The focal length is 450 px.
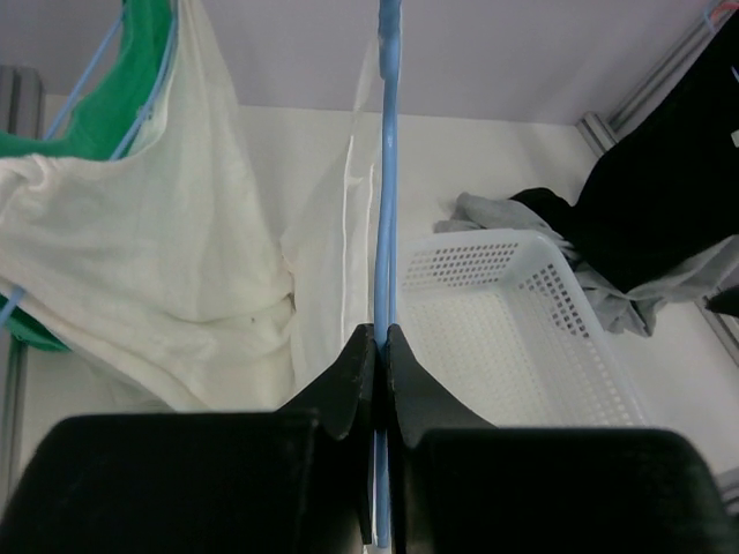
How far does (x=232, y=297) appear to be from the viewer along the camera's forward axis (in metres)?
0.47

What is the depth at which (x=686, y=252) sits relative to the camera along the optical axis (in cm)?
60.4

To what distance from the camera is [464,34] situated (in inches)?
28.23

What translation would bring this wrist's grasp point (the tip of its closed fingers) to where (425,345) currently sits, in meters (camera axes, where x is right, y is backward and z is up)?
(0.066, -0.453, -0.071)

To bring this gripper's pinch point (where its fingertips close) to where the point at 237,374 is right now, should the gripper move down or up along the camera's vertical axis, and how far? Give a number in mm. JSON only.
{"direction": "down", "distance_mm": 75}

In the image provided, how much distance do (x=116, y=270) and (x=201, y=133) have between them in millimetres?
173

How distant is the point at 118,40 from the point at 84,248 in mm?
511

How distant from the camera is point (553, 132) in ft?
3.14

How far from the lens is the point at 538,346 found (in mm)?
648

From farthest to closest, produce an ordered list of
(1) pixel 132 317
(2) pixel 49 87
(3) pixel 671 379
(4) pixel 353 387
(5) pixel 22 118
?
(3) pixel 671 379 → (2) pixel 49 87 → (5) pixel 22 118 → (1) pixel 132 317 → (4) pixel 353 387

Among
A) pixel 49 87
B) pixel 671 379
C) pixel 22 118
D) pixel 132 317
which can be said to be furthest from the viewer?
pixel 671 379

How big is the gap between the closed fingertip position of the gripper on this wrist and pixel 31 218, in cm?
16.8

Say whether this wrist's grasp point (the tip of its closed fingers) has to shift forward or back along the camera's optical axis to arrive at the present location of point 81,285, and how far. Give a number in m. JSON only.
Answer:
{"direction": "forward", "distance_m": 0.096}

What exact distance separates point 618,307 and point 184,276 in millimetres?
603

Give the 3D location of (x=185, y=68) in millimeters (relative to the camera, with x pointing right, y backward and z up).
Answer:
(-156, -367, 172)

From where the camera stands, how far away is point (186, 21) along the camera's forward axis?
356 millimetres

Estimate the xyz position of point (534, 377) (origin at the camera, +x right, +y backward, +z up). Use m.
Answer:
(0.221, -0.626, -0.140)

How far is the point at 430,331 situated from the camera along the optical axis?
61.6 centimetres

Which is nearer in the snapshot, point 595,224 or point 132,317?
point 132,317

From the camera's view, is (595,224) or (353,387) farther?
(595,224)

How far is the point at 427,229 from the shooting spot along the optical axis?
0.71m

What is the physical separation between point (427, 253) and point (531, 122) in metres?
0.55

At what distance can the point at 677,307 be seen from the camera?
79.2 centimetres

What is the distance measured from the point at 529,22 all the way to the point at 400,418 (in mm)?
824

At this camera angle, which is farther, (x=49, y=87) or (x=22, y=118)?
(x=49, y=87)

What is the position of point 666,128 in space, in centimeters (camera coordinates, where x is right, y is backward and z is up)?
(44.0, -67.4, 22.5)

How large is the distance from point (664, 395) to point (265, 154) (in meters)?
0.72
